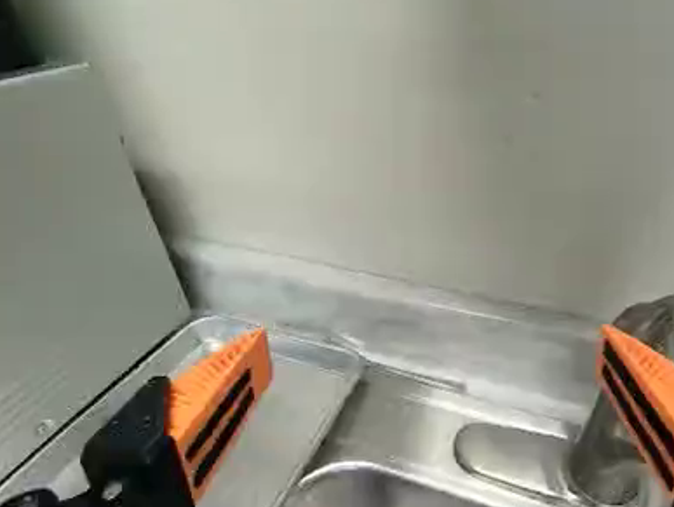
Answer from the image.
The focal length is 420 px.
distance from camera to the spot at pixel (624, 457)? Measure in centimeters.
It's roughly 25.4cm from the lens.

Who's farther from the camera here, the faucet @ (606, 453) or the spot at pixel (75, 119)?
The spot at pixel (75, 119) sits farther back.

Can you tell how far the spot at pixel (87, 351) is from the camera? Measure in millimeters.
That's 459mm.

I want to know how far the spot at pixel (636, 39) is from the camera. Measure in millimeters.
Depth: 242mm.

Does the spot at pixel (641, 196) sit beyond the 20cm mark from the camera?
yes

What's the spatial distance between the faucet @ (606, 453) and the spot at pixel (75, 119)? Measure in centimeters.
It's about 51.3cm.

